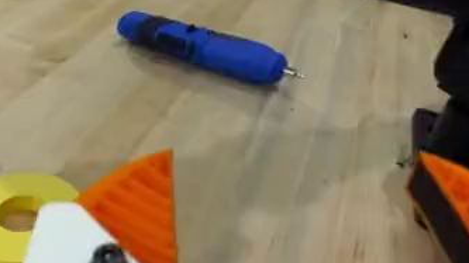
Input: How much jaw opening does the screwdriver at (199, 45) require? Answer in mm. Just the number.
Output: 45
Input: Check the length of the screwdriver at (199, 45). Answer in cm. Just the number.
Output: 22.7
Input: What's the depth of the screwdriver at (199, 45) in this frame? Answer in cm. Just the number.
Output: 58.6
